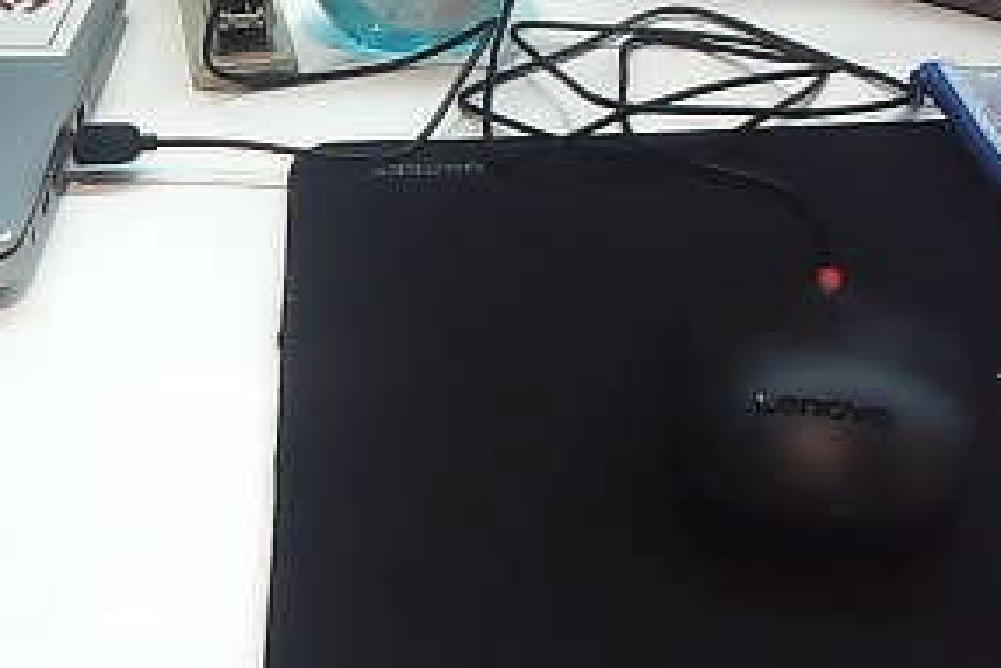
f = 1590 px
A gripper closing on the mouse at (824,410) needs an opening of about 59mm.
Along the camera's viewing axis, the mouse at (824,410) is 322mm out.
